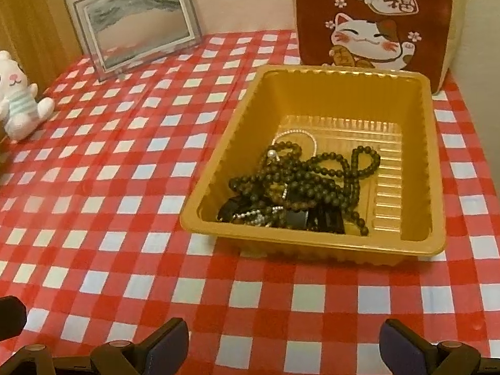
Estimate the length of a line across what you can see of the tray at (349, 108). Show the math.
Real size ≈ 21.0 cm
Edge pixels: (213, 153), (440, 172)
Size in pixels = √((440 − 213)² + (172 − 153)²) = 228 px
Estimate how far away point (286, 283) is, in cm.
32.9
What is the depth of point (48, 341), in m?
0.31
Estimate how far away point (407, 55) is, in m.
0.46
